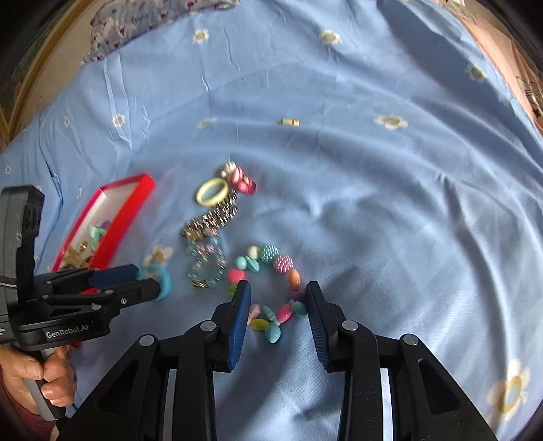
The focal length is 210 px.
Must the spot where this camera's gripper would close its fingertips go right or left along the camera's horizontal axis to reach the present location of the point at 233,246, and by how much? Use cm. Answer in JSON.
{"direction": "left", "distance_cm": 3.5}

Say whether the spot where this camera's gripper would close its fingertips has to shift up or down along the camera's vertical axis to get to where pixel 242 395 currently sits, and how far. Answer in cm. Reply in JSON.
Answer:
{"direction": "down", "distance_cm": 5.6}

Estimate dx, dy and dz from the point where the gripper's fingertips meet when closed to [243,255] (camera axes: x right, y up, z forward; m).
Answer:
(-0.026, 0.019, 0.027)

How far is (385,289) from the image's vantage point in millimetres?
106

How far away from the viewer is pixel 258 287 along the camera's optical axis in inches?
5.35

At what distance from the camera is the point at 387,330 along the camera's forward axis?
9.2cm

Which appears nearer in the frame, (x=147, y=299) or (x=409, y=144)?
(x=147, y=299)

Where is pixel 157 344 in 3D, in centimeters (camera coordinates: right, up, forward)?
(-4.5, -4.3, 6.2)

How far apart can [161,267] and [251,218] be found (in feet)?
0.322

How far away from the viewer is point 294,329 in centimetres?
10.9

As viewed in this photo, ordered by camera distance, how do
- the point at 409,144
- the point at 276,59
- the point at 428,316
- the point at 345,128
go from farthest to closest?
the point at 276,59 → the point at 345,128 → the point at 409,144 → the point at 428,316

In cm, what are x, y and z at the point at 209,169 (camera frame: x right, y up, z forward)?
(-8.4, 8.1, 24.7)

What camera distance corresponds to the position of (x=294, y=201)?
175 mm

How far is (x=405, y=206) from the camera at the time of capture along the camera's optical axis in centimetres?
13.8

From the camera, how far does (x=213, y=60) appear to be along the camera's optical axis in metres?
0.362

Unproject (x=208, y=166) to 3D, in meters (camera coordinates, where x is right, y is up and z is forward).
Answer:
(-0.088, 0.087, 0.252)

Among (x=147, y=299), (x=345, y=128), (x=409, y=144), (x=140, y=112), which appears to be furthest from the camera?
(x=140, y=112)

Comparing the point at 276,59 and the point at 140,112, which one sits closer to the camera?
the point at 276,59

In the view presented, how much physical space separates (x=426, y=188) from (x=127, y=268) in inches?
11.11

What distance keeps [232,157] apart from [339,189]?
5.49 inches

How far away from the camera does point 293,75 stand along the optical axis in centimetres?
33.2

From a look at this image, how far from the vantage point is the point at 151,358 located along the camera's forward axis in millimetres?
54

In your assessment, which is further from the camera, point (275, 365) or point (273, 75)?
point (273, 75)

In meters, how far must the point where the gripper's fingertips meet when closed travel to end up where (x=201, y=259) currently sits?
0.077

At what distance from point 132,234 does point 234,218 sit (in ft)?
0.530

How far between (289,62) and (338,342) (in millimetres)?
483
